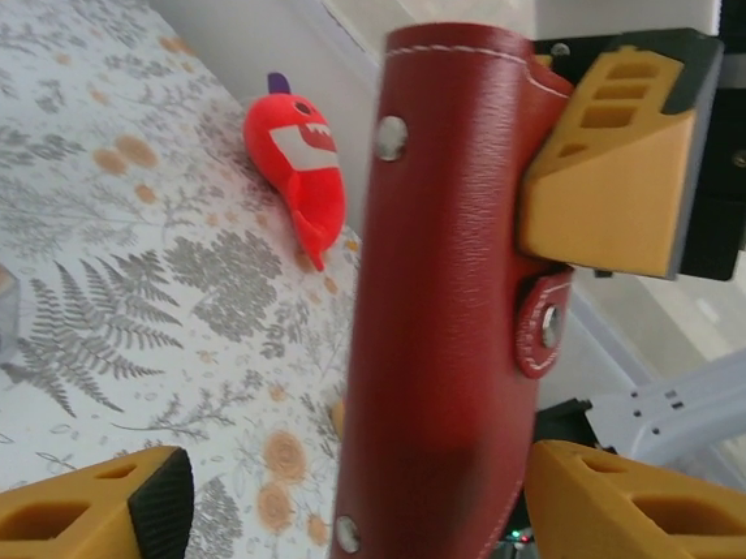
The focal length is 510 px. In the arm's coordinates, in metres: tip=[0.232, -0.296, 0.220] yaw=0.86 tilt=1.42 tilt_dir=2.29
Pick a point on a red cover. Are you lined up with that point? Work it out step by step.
Red cover: at (440, 398)
Where the gripper would land if lowered vertically: (357, 468)
Error right in the image: about -0.001 m
Error up in the image: about 0.002 m
Image right, in the arm's axes = (cos(yaw), sin(yaw)) = (cos(0.86), sin(0.86)) = (0.652, 0.758)
Image up, in the arm's axes = (-sin(yaw), cos(yaw)) = (-0.758, 0.652)
Move = error right * image right + error up * image up = -0.001 * (0.652, 0.758) + 0.002 * (-0.758, 0.652) = (-0.002, 0.001) m
Target = tip + move = (0.232, -0.296) + (-0.002, 0.001) = (0.230, -0.295) m
Length of the move = sqrt((-0.002)^2 + 0.001^2) = 0.002 m
Lined up (within 0.02 m)? 0.002 < 0.02, so yes
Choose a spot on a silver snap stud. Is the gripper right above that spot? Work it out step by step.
Silver snap stud: at (392, 133)
Where the gripper would land if lowered vertically: (357, 468)
Error right in the image: about -0.033 m, after correcting for the viewing angle (in raw pixels, the point is right of the landing spot)
Error up in the image: about 0.022 m
Image right, in the arm's axes = (cos(yaw), sin(yaw)) = (cos(0.86), sin(0.86)) = (0.652, 0.758)
Image up, in the arm's axes = (-sin(yaw), cos(yaw)) = (-0.758, 0.652)
Move = error right * image right + error up * image up = -0.033 * (0.652, 0.758) + 0.022 * (-0.758, 0.652) = (-0.038, -0.011) m
Target = tip + move = (0.232, -0.296) + (-0.038, -0.011) = (0.194, -0.307) m
Length of the move = sqrt((-0.038)^2 + (-0.011)^2) = 0.040 m
Lined up (within 0.02 m)? 0.040 >= 0.02, so no
